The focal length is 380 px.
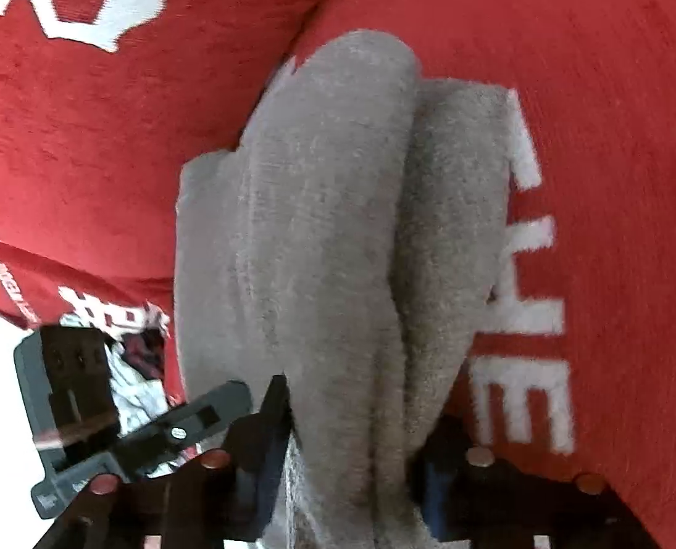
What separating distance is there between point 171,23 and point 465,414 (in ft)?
0.752

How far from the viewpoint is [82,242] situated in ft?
1.292

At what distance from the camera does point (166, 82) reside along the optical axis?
0.203 meters

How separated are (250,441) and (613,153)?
0.113 meters

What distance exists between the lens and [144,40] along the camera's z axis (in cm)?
16.2

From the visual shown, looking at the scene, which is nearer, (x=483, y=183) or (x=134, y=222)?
(x=483, y=183)

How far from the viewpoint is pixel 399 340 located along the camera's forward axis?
0.096 m

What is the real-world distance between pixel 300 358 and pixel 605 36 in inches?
4.65

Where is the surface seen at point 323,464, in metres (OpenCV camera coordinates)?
(-0.004, 0.052, 0.095)

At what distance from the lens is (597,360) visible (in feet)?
0.241

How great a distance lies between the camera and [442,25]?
0.355 ft

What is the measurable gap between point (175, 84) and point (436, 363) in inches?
8.95

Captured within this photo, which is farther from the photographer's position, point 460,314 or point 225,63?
point 225,63

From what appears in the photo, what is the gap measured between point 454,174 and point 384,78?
3.4 cm

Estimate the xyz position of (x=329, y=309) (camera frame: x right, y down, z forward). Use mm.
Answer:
(-2, 9, 96)

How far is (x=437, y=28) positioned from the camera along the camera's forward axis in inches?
4.35

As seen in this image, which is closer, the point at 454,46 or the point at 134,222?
the point at 454,46

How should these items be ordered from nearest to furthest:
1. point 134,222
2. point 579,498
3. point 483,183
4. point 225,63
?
point 579,498
point 483,183
point 225,63
point 134,222

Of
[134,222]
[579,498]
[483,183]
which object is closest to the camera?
[579,498]

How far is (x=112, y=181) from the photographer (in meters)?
0.286

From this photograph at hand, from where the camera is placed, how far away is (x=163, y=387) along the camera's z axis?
3.003 ft

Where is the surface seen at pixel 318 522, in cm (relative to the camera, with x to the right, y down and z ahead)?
(-0.6, 7.3, 9.5)

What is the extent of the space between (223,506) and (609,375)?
0.094 m
